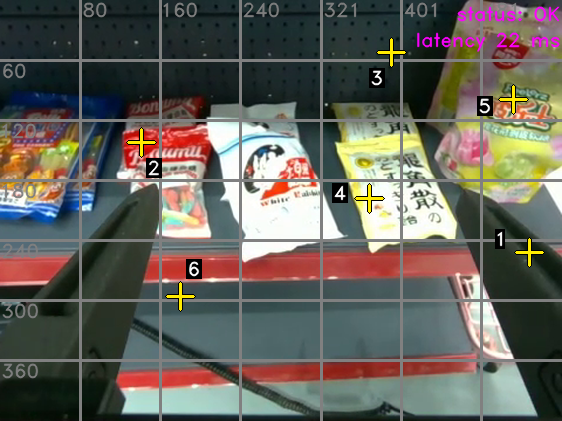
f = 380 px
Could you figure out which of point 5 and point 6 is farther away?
Point 6
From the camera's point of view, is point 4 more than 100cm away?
No
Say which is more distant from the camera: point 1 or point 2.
Point 2
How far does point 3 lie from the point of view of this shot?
~58.7cm
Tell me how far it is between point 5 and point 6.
~70.4cm
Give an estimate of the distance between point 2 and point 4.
~33.5cm
